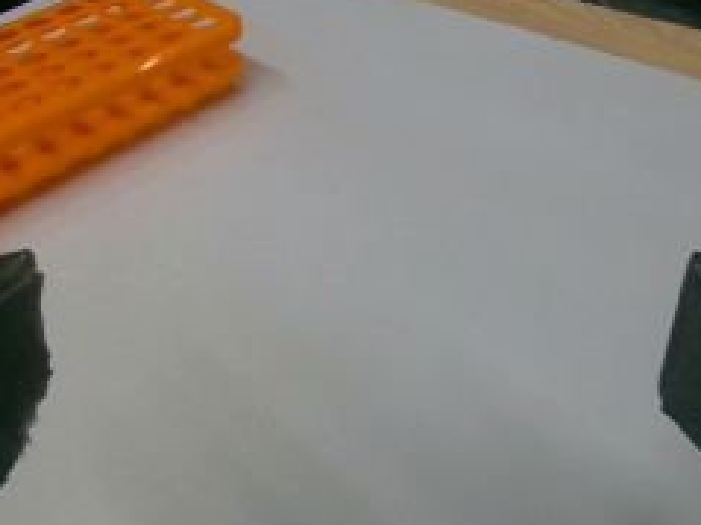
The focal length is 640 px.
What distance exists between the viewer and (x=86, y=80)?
0.324m

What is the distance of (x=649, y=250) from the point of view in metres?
0.286

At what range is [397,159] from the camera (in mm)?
339

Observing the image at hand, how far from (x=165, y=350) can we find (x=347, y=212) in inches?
4.32

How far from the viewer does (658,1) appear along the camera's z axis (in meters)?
1.768

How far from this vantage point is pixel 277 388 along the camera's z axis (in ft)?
0.805

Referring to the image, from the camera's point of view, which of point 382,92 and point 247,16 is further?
point 247,16

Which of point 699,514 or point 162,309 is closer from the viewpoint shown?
point 699,514

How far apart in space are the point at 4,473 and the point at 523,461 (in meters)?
0.183

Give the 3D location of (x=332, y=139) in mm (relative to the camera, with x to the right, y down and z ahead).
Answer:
(-11, -69, 355)

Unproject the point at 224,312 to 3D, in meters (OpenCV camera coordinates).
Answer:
(-0.055, 0.021, 0.272)

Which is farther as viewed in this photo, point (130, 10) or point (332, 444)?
point (130, 10)

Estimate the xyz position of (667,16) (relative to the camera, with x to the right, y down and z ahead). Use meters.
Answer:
(0.812, -0.638, 1.704)

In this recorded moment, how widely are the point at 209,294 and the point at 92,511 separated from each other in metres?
0.101

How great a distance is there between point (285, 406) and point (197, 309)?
6.4cm

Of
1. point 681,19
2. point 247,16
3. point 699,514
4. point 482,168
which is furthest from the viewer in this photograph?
point 681,19

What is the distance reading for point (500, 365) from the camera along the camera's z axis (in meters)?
0.249

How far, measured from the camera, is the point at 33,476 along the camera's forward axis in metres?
0.223

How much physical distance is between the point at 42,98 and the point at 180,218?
9.7 cm

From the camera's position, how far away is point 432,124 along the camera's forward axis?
360 millimetres

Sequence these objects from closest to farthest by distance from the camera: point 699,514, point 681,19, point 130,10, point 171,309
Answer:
point 699,514, point 171,309, point 130,10, point 681,19

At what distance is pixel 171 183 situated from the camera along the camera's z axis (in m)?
0.337

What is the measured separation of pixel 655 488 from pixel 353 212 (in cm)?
16.6
